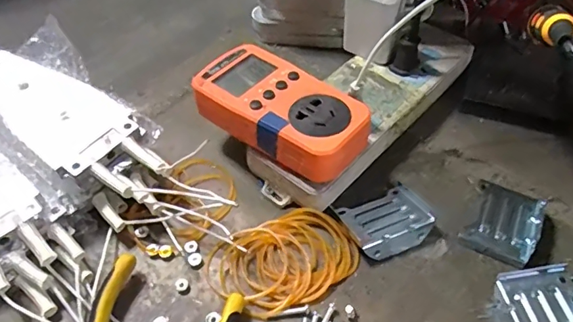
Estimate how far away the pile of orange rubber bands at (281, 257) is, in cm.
32.2
